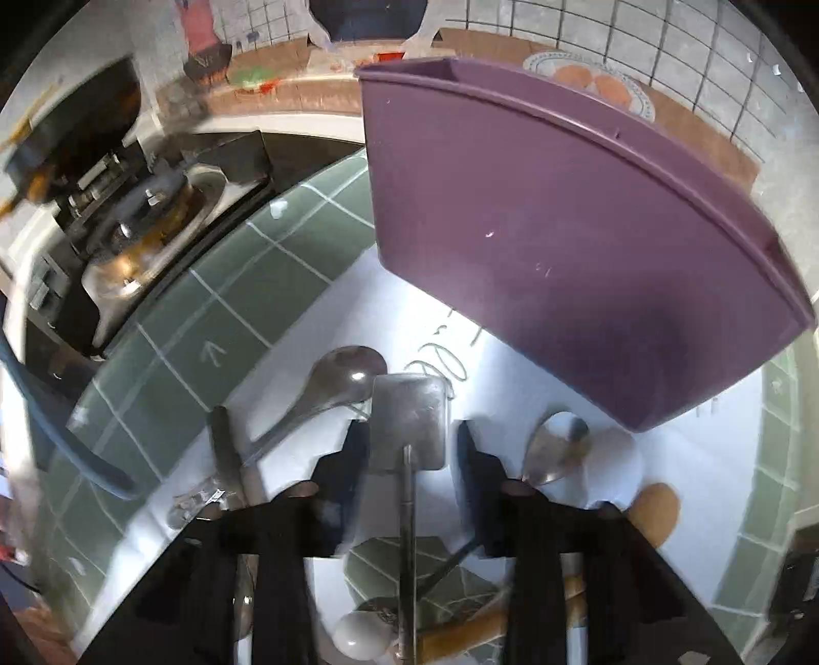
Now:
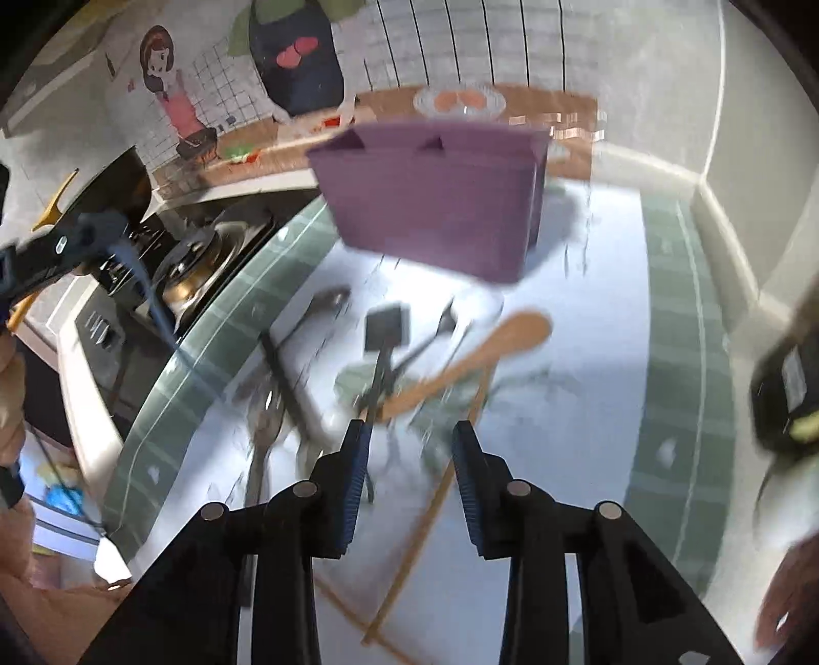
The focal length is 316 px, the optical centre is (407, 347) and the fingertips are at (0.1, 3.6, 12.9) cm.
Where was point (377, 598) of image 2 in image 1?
out of view
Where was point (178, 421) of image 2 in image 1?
[94, 513]
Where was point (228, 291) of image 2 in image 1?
[176, 294]
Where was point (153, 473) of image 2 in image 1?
[77, 565]
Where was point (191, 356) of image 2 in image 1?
[108, 406]
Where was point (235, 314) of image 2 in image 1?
[178, 349]
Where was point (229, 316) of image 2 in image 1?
[167, 351]
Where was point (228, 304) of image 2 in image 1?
[170, 324]
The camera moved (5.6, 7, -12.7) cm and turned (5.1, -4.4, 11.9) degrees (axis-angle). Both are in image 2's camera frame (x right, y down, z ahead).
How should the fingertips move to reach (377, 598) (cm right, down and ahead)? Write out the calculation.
In image 1: out of view, so can't triangulate
Depth ≈ 13.5 cm
Right of the camera ≈ -1.7 cm
Down from the camera ≈ 14.1 cm
From the fingertips = (right, down, depth) - fingertips = (-1.7, 14.1, 13.5) - (0.1, 3.6, 12.9) = (-1.8, 10.5, 0.6) cm
Would the fingertips close on that exact spot? no
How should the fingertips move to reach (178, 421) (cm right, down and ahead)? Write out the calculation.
In image 1: (94, 513)
Lens distortion: too large to triangulate
Depth ≈ 21.7 cm
Right of the camera ≈ -20.0 cm
Down from the camera ≈ 6.4 cm
From the fingertips = (right, down, depth) - fingertips = (-20.0, 6.4, 21.7) - (0.1, 3.6, 12.9) = (-20.1, 2.8, 8.8) cm
Would the fingertips close on that exact spot? no
